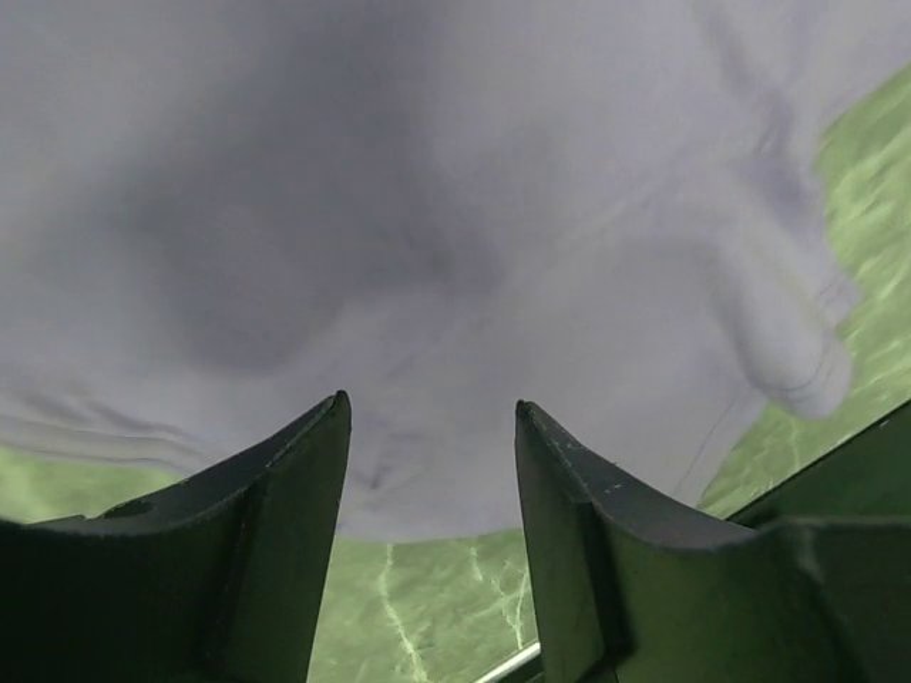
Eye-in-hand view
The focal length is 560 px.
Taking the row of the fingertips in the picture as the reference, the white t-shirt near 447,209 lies above it.
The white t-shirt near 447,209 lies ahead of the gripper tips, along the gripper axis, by 0.06m.
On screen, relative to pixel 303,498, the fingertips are higher.
